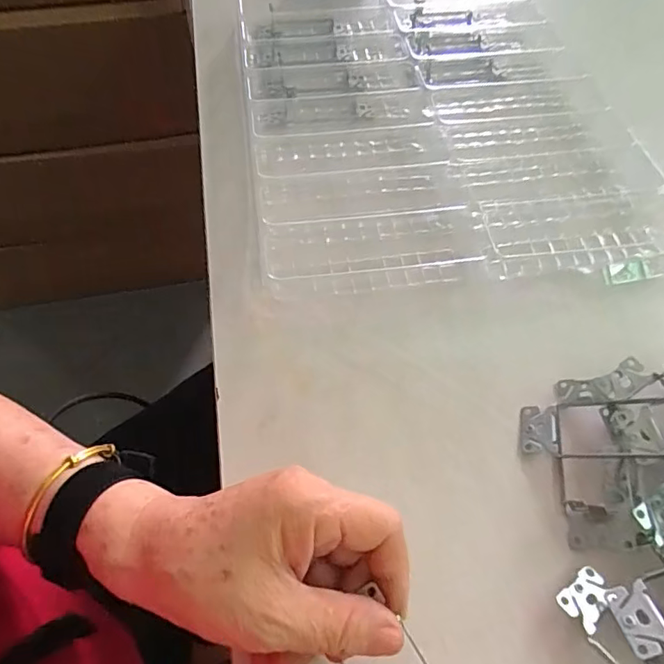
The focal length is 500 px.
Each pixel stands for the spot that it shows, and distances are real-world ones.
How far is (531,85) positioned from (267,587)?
505 millimetres

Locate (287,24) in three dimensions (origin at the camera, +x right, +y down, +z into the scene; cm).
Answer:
(-5.0, -34.4, 55.4)

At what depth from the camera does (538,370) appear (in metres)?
0.353

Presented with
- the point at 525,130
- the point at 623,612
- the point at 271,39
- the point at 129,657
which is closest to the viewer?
the point at 623,612

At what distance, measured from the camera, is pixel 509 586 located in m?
0.279

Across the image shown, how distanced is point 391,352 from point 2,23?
2.751 feet

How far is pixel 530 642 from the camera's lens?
26.6 centimetres

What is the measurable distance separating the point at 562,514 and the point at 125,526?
9.47 inches

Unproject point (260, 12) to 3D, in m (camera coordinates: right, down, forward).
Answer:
(-0.082, -0.365, 0.564)

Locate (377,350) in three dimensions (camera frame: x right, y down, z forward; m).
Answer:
(0.032, 0.012, 0.355)

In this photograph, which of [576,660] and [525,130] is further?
[525,130]

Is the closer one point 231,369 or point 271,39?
point 231,369

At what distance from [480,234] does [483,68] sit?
23.4 cm

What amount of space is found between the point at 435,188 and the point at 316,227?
0.111 meters

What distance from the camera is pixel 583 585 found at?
0.274 m

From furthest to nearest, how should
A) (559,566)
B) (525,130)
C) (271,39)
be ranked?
(271,39)
(525,130)
(559,566)

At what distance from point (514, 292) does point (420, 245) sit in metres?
0.083

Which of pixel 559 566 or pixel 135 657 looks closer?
pixel 559 566

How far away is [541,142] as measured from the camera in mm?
469

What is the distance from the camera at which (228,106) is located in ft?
1.593

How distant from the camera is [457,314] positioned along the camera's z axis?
0.378 meters

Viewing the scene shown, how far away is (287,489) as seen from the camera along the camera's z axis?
23.6 cm

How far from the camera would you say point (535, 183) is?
0.447m
